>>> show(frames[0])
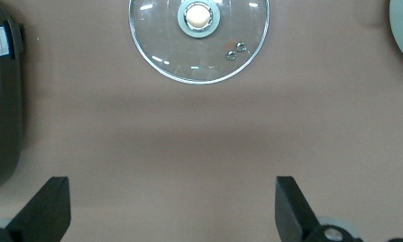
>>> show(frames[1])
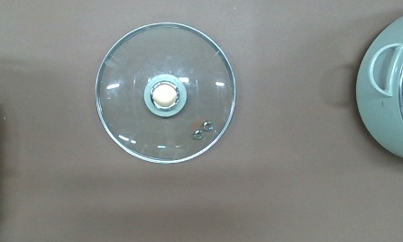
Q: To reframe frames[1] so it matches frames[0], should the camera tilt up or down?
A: down
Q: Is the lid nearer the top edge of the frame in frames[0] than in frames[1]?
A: yes
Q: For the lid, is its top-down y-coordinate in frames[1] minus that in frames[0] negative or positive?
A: positive
